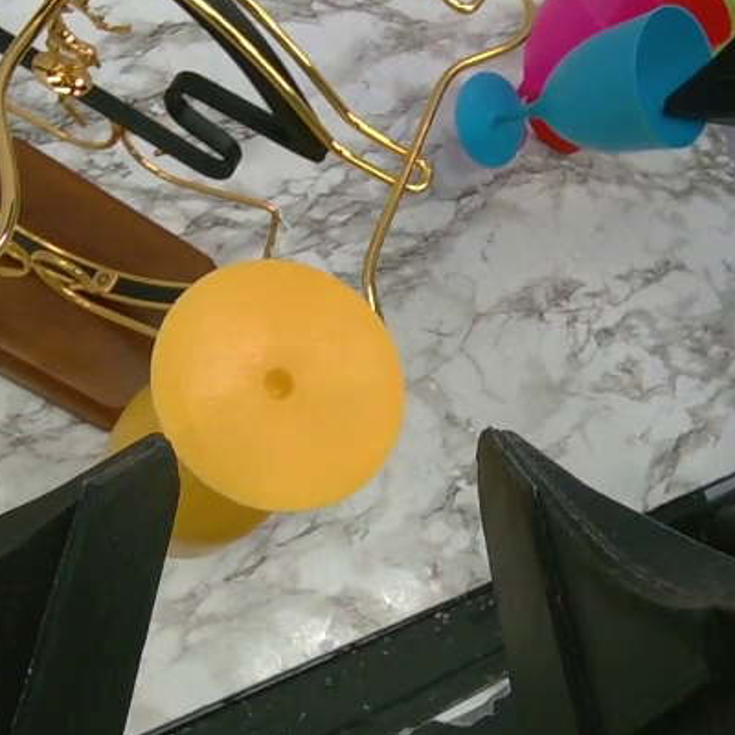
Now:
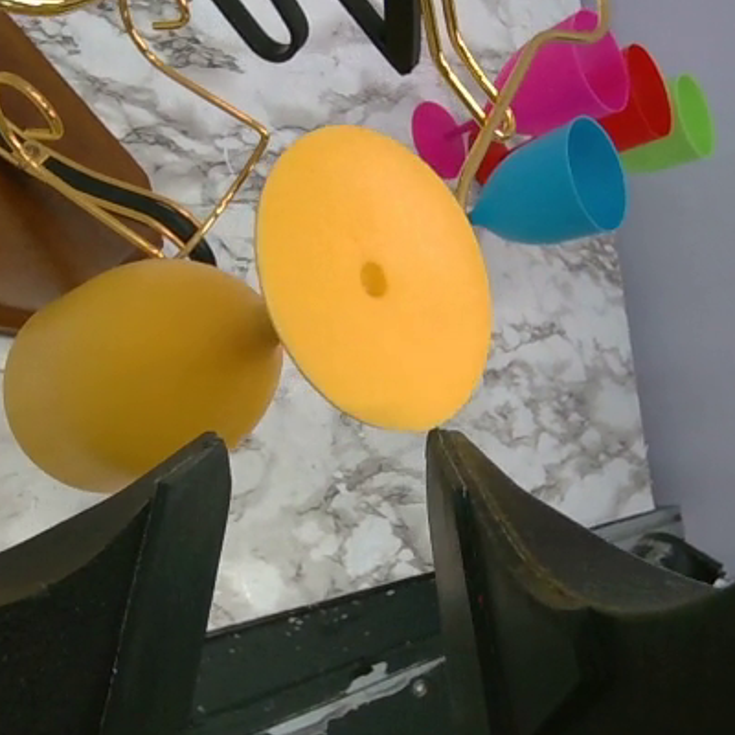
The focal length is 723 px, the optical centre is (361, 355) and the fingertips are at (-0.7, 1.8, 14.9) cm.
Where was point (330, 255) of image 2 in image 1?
[234, 372]
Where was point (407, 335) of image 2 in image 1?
[317, 424]
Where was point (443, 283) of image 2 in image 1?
[349, 367]
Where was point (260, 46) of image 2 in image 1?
[206, 168]
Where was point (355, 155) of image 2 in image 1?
[243, 285]
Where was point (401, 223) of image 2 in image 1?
[296, 328]
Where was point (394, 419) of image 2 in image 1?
[313, 497]
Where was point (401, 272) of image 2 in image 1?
[303, 370]
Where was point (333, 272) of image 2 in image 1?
[239, 387]
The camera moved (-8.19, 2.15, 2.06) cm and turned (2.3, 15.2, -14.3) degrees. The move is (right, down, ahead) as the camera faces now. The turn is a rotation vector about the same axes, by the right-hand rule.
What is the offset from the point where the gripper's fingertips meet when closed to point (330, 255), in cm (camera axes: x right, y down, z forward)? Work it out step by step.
In image 1: (234, 372)
Lens distortion: small
With the camera's turn undone = (234, 372) rotated by (-2.3, -15.2, 14.3) degrees = (19, 344)
Disparity in x = 19 - 330 = -311 px
Pixels from centre = 19 - 361 = -342 px
Depth = (focal length * move right - pixels from centre * move ahead) / disparity = (723 * (-8.19) - (-342) * 2.06) / (-311) = (-5921.37 - (-704.52)) / (-311) = -5216.85 / (-311) = 16.8 cm
Right of the camera = (x - centre x) * depth / focal length = (330 - 361) * 16.8 / 723 = -0.7 cm
Down from the camera = (y - centre y) * depth / focal length = (255 - 355) * 16.8 / 723 = -2.3 cm
Offset = (right, down, depth) - fingertips = (-0.7, -2.3, 16.8) - (-0.7, 1.8, 14.9) = (0.0, -4.1, 1.9) cm
Would closing now pinch that exact spot? no
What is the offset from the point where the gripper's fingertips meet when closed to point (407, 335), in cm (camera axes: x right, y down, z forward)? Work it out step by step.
In image 1: (317, 424)
Lens distortion: small
With the camera's turn undone = (317, 424) rotated by (-2.3, -15.2, 14.3) degrees = (97, 419)
Disparity in x = 97 - 407 = -310 px
Pixels from centre = 97 - 361 = -264 px
Depth = (focal length * move right - pixels from centre * move ahead) / disparity = (723 * (-8.19) - (-264) * 2.06) / (-310) = (-5921.37 - (-543.84)) / (-310) = -5377.53 / (-310) = 17.3 cm
Right of the camera = (x - centre x) * depth / focal length = (407 - 361) * 17.3 / 723 = 1.1 cm
Down from the camera = (y - centre y) * depth / focal length = (335 - 355) * 17.3 / 723 = -0.5 cm
Offset = (right, down, depth) - fingertips = (1.1, -0.5, 17.3) - (-0.7, 1.8, 14.9) = (1.8, -2.3, 2.4) cm
Would closing now pinch that exact spot? no
